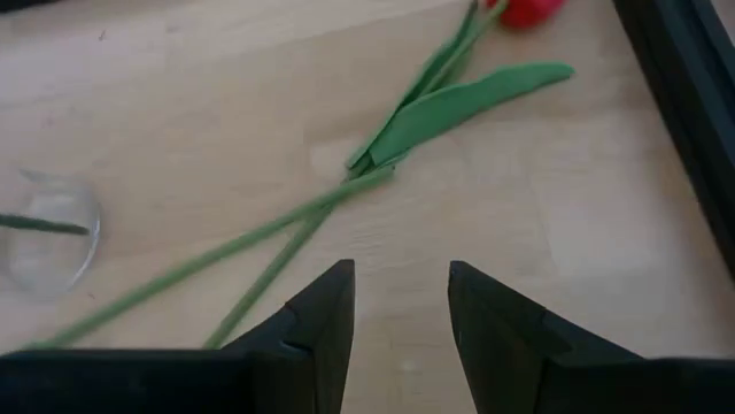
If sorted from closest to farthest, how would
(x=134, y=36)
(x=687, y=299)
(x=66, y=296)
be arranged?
(x=687, y=299) → (x=66, y=296) → (x=134, y=36)

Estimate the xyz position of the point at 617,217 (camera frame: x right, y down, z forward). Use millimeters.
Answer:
(105, 3, 155)

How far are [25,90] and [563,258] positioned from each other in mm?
293

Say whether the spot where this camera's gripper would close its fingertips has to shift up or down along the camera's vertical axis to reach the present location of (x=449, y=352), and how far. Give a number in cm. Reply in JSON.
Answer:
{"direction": "down", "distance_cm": 4.0}

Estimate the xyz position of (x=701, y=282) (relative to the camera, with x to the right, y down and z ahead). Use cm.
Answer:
(13.3, 2.9, 14.6)

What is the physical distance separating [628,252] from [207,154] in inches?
7.61

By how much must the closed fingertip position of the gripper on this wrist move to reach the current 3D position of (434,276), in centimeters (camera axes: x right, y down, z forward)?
(1.7, 1.0, 4.8)

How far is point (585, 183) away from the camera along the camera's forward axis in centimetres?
16.0

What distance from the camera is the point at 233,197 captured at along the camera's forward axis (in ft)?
0.568

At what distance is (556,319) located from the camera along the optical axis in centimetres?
7.0

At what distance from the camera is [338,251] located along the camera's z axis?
162 millimetres

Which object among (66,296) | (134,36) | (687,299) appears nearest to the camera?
(687,299)

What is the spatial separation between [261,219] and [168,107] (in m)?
0.081

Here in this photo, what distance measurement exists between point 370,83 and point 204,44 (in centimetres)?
9.4

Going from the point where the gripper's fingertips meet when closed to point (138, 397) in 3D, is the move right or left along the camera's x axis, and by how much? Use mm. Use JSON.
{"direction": "left", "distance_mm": 33}

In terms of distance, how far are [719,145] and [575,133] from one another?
0.165 ft

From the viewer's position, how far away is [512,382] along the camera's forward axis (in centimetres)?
6.9

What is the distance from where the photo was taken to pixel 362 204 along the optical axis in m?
0.166

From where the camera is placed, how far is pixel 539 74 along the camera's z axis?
167 mm

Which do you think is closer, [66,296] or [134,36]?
[66,296]

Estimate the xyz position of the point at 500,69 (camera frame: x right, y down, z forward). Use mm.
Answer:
(58, -62, 163)

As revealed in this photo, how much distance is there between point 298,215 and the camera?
0.544 ft

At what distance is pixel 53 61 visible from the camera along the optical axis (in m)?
0.210

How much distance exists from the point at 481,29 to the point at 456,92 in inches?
1.64

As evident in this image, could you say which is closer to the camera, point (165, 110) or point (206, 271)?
point (206, 271)

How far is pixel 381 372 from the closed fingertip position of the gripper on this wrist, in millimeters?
63
